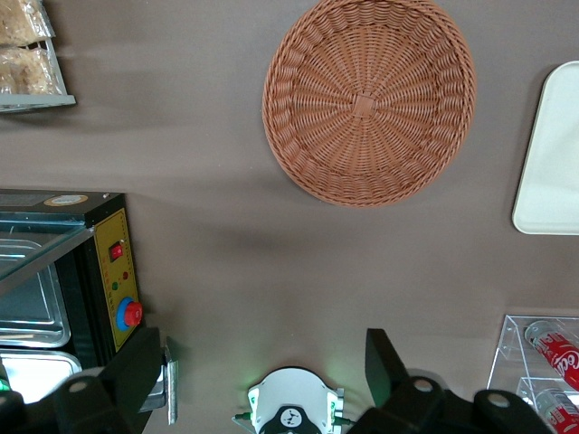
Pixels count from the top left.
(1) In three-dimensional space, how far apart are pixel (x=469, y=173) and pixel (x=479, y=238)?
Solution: 12.0 cm
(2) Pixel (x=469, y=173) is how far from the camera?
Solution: 56.7 cm
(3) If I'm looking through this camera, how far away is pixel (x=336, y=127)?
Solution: 54.6 cm
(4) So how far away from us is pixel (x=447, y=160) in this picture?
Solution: 50.8 cm
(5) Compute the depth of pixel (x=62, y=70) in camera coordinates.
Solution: 54.5 cm
